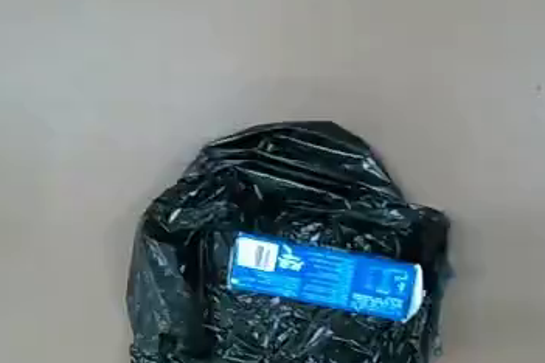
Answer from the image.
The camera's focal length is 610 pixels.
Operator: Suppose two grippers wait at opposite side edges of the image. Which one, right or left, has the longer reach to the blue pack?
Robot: left
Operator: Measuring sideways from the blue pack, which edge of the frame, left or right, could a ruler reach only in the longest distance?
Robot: left
